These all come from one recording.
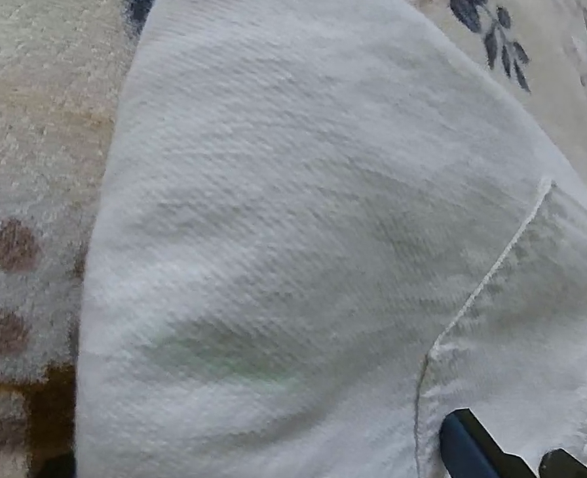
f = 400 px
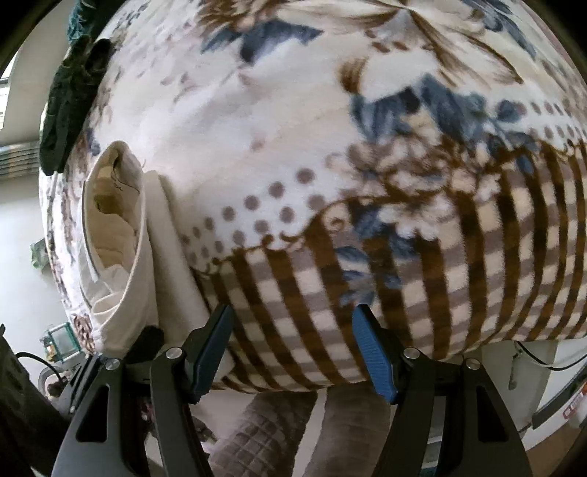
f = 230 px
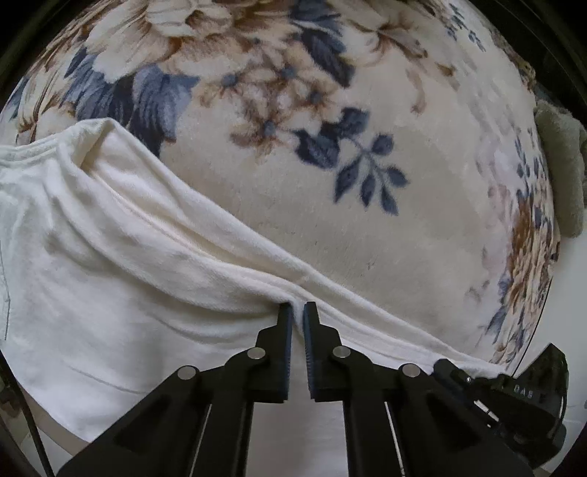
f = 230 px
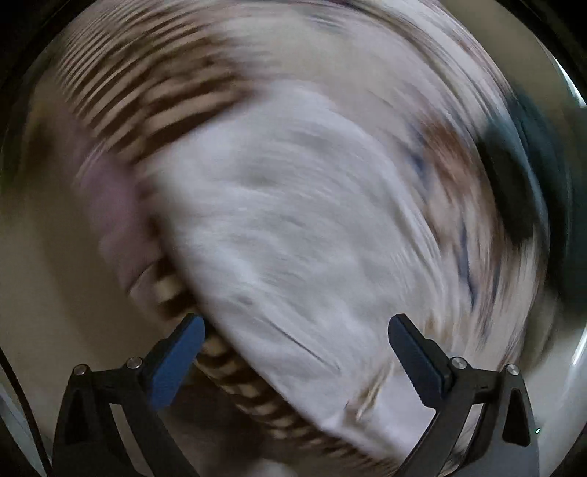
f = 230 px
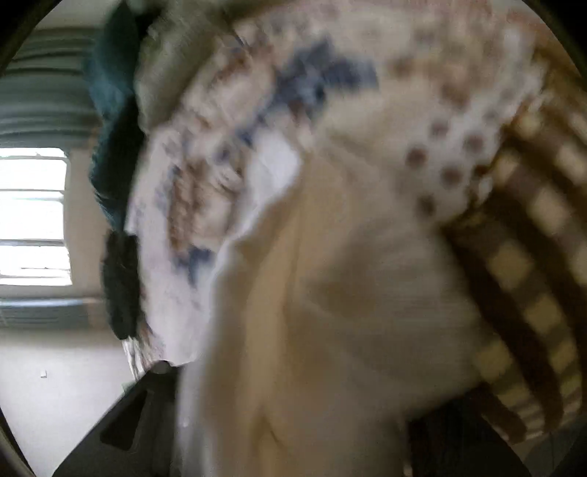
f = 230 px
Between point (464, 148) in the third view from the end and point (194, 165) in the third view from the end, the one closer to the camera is point (194, 165) in the third view from the end.
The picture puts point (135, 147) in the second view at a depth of 23.2 cm.
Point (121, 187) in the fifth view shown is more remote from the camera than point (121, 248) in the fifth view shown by 18.7 cm.
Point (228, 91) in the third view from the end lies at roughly 9.2 cm from the camera.
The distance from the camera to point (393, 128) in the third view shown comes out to 11.3 cm.
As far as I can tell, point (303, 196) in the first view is 8.7 cm from the camera.
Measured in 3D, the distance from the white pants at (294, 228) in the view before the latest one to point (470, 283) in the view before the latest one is 27.8 cm.
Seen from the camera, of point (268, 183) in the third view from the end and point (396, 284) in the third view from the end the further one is point (396, 284) in the third view from the end.
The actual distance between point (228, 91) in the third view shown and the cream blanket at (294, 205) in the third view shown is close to 7.2 cm.
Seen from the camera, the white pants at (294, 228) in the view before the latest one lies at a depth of 15.4 cm.
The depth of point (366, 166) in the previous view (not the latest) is 18.0 cm.
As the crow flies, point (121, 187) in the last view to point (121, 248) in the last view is 37.2 cm.
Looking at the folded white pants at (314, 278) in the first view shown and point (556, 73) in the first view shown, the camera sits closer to the folded white pants at (314, 278) in the first view shown.
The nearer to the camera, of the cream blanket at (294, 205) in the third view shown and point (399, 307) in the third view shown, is the cream blanket at (294, 205) in the third view shown.
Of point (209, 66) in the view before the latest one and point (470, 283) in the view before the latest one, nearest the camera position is point (209, 66) in the view before the latest one.
